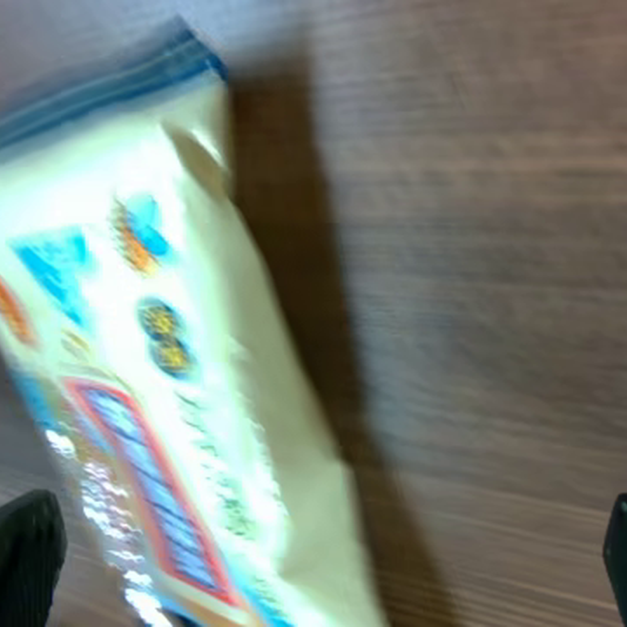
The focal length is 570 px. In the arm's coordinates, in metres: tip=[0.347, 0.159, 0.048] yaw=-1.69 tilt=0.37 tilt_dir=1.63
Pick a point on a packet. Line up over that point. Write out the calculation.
Packet: pixel (74, 209)
Spot straight below the gripper: (421, 343)
Offset right in the picture ≈ -0.081 m
Offset up in the picture ≈ 0.034 m
Picture right, in the arm's axes = (cos(yaw), sin(yaw)) = (cos(-1.69), sin(-1.69)) = (-0.119, -0.993)
Picture up, in the arm's axes = (-sin(yaw), cos(yaw)) = (0.993, -0.119)
Move = offset right × picture right + offset up × picture up = -0.081 × (-0.119, -0.993) + 0.034 × (0.993, -0.119) = (0.043, 0.076) m
Goal = tip + move = (0.347, 0.159) + (0.043, 0.076) = (0.390, 0.235) m
Length of the move = √(0.043² + 0.076²) = 0.087 m
Lined up before the move (within 0.02 m)? 0.087 ≥ 0.02, so no
